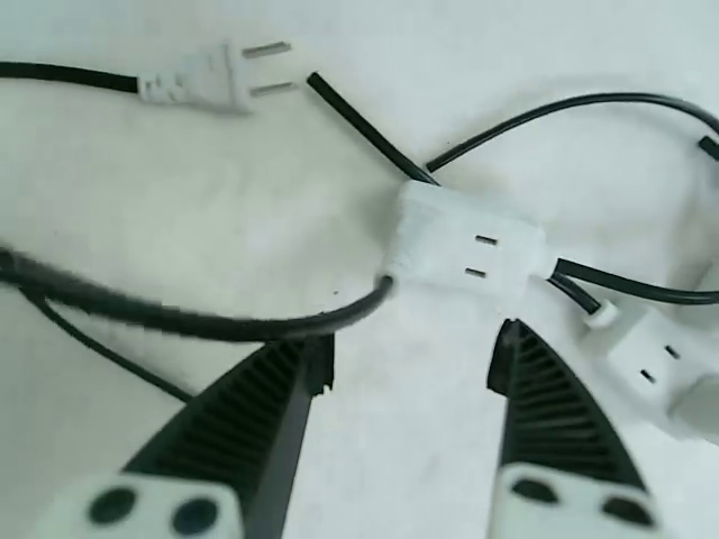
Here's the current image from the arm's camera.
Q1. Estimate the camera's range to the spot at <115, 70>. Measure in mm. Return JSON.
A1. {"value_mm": 179}

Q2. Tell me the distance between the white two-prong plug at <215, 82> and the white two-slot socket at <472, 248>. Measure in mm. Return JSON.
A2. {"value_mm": 106}

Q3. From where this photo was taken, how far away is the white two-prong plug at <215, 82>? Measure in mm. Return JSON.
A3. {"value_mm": 180}

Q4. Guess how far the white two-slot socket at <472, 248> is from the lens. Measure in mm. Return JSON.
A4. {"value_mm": 169}

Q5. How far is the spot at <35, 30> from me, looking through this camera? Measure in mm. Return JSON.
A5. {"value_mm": 177}

